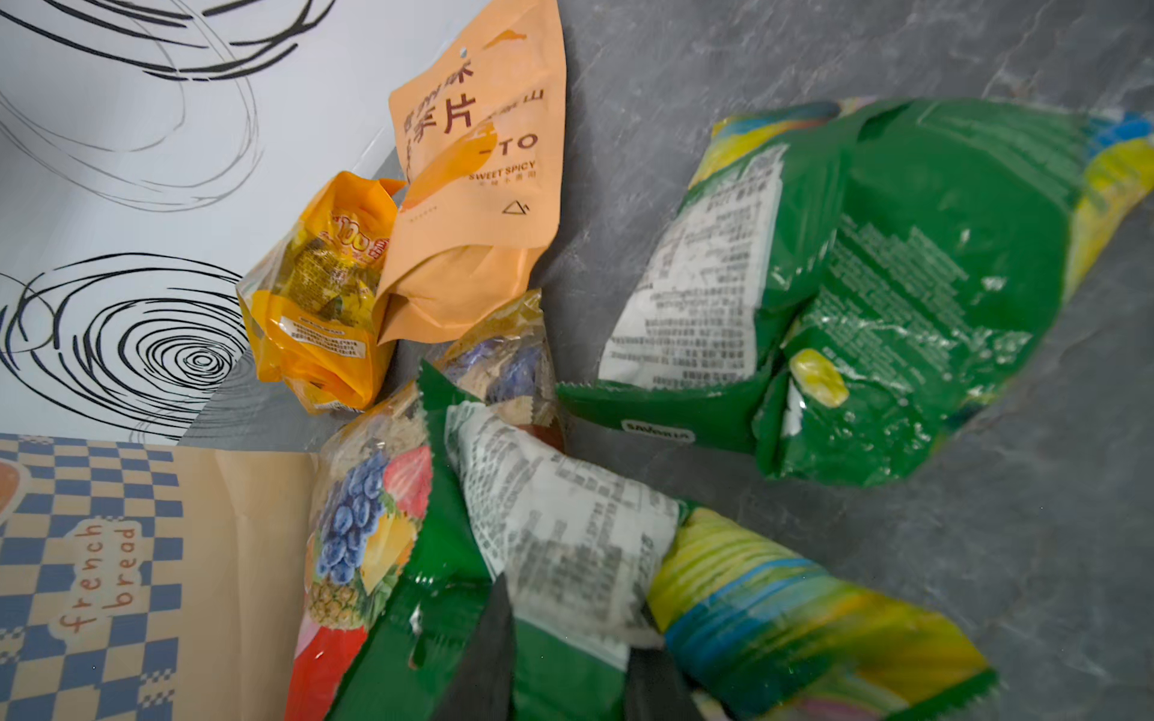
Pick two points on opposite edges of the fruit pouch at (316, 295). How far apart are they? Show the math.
Actual size ≈ 16.1 cm
Opposite edges: (309, 411), (323, 189)
Size in pixels = sqrt((323 - 309)^2 + (411 - 189)^2) = 222 px
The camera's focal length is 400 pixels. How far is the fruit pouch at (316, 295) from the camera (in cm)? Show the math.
Distance = focal length * actual size / size in pixels = 400 * 16.1 / 222 = 29.0 cm
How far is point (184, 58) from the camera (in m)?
0.360
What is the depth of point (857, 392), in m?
0.109
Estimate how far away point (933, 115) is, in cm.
10.4
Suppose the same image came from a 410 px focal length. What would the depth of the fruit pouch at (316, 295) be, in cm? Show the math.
Distance = focal length * actual size / size in pixels = 410 * 16.1 / 222 = 29.7 cm
